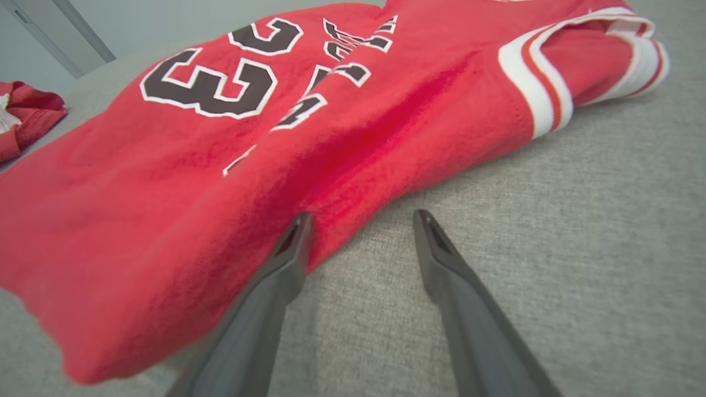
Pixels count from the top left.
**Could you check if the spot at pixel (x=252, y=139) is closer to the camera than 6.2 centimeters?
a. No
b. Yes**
a. No

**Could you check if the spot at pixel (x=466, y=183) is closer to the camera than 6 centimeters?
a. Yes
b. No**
b. No

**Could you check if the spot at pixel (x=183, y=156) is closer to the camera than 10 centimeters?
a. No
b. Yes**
a. No

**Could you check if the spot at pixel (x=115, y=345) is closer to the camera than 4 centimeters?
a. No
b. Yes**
a. No

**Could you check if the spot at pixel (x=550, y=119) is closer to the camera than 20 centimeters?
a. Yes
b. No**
a. Yes

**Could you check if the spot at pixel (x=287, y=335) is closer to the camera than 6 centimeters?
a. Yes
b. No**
b. No

